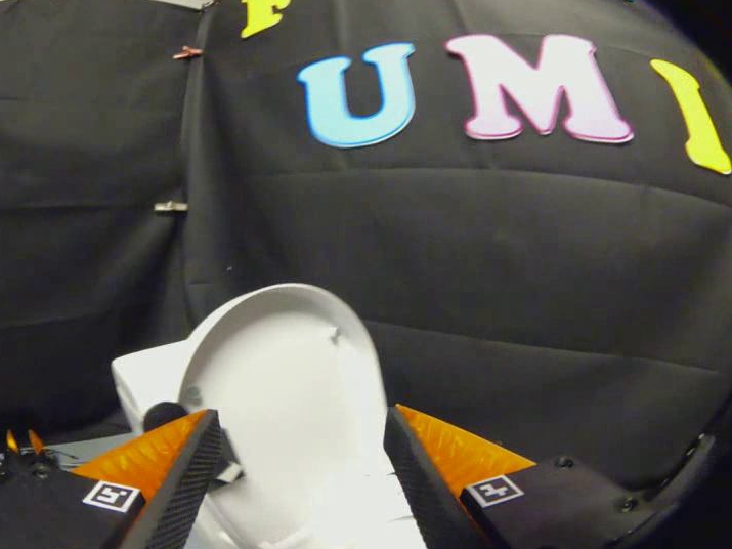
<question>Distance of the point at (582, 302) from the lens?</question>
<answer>533 mm</answer>
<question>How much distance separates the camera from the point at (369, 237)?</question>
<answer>750 mm</answer>
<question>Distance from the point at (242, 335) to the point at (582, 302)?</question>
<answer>577 mm</answer>
